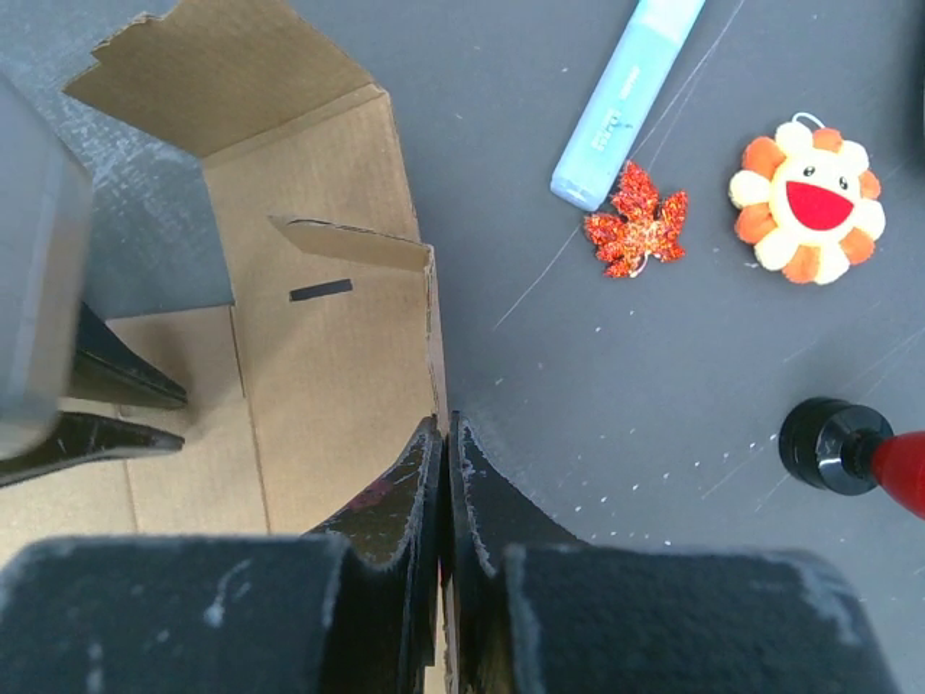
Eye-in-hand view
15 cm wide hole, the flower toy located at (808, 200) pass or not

Yes

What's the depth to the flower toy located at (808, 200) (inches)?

Close to 9.0 in.

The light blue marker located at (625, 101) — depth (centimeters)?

Estimated at 22.0 cm.

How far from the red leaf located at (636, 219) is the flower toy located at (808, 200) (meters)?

Somewhere around 0.071 m.

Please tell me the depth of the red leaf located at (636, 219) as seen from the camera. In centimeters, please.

Depth: 23.2 cm.

